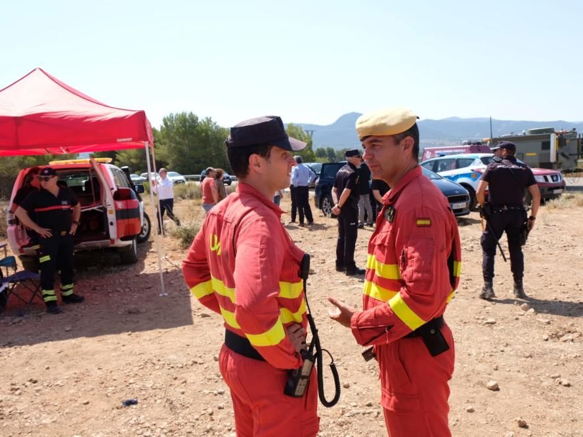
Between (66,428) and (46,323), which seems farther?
(46,323)

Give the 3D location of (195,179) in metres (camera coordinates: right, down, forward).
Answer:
(-9.61, -3.94, 46.90)

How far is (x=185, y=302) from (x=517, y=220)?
4.28 m

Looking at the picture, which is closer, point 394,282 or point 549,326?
point 394,282

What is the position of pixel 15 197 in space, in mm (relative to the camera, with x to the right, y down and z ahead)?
(-3922, -294, 6679)

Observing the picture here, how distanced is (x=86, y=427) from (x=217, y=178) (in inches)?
256

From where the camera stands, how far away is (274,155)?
1780 millimetres

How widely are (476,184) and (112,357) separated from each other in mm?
10583

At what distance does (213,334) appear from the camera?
4932 millimetres

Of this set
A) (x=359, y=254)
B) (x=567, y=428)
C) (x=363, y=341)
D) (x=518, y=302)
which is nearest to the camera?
(x=363, y=341)

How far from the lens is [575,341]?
4.26 meters

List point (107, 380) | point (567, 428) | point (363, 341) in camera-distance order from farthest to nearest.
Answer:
point (107, 380), point (567, 428), point (363, 341)

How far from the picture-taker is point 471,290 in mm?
5933

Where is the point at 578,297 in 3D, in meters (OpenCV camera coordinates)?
(3.40, 0.94, 5.41)

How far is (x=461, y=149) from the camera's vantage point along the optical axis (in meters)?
17.4

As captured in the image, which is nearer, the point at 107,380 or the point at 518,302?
the point at 107,380

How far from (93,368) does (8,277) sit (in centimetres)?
263

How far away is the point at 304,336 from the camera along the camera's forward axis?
5.67 ft

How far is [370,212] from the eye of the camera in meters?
11.0

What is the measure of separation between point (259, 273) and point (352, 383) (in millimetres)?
2604

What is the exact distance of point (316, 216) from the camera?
14.1 m

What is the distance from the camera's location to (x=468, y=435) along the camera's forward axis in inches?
117

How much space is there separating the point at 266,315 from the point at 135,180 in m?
32.2
